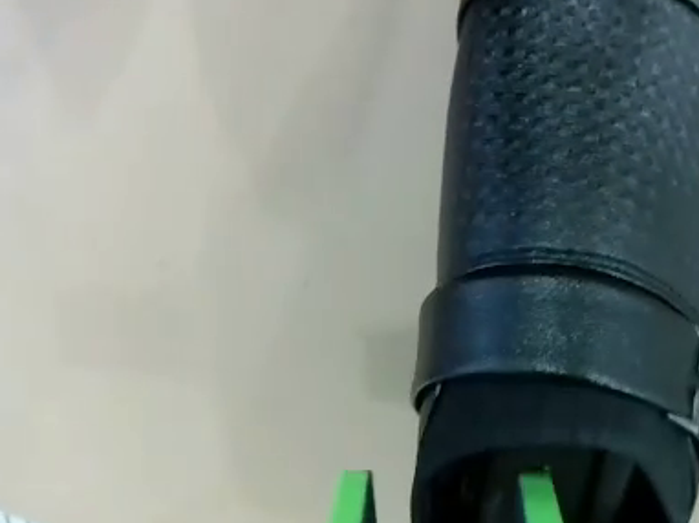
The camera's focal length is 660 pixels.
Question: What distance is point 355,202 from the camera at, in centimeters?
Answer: 22.1 cm

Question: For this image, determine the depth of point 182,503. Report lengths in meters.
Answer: 0.283 m

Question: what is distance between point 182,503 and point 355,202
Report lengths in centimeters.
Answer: 16.3 cm

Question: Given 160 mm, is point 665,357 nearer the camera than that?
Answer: Yes

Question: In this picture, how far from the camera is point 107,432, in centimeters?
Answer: 28.5 cm

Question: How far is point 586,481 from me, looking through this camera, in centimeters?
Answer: 11.7 cm

